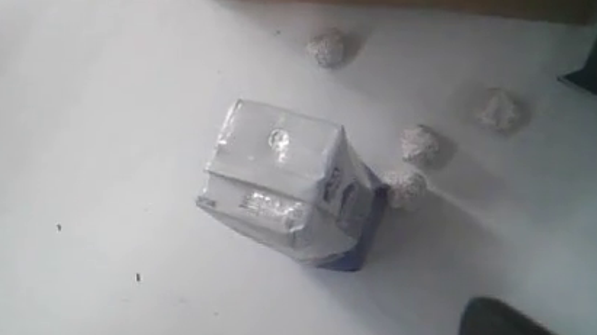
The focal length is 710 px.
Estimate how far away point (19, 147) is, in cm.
43.1
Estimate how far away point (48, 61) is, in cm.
43.9
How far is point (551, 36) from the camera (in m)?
0.33
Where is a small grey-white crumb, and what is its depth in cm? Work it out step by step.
Location: (327, 48)
Endpoints: (307, 48), (344, 48)
Size in pixels = 344 - 307 = 37 px
Actual size ≈ 1.9 cm
Distance from the camera = focal length * actual size / size in pixels = 710 * 1.9 / 37 = 36.5 cm
